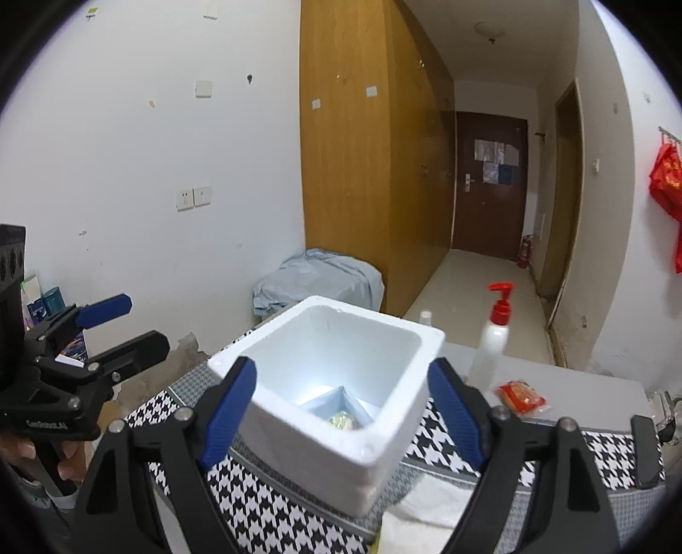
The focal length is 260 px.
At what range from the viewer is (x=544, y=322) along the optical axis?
1751mm

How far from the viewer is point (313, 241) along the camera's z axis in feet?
5.509

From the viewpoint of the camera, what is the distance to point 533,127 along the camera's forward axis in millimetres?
2224

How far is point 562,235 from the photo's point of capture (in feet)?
6.021

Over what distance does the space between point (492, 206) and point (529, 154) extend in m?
0.968

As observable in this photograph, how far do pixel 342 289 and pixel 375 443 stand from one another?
1131 millimetres

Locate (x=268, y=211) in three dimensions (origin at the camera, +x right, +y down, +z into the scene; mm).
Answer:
(-404, -436, 1363)

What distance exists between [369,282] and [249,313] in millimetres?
688

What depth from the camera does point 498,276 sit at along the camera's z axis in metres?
2.654

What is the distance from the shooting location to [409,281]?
1.929 meters

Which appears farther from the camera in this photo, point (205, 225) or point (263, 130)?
point (263, 130)

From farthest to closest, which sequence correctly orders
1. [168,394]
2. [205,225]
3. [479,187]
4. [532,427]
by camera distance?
1. [479,187]
2. [205,225]
3. [168,394]
4. [532,427]

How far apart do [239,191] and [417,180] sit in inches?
46.60

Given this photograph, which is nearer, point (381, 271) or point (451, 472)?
point (451, 472)

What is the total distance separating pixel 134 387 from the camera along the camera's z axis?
82.8 centimetres

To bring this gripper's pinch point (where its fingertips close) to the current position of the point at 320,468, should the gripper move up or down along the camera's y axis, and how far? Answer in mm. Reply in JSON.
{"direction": "down", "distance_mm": 107}

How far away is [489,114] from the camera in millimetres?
2492

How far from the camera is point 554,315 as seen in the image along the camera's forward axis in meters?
1.569

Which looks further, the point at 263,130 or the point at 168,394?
the point at 263,130

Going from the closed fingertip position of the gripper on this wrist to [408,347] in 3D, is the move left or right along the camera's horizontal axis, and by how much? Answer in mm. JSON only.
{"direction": "right", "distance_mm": 73}

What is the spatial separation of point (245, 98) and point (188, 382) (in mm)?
1304

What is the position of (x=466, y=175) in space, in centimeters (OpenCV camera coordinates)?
(172.2, -158.2, 305.0)

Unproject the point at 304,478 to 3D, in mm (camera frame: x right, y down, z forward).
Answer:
(-36, 188, 211)

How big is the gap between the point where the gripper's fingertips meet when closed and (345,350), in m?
0.204

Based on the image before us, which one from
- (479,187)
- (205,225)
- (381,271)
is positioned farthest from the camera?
(479,187)

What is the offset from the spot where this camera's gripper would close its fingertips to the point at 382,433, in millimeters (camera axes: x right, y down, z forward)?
(27, 60, 27)

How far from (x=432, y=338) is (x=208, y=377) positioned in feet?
1.276
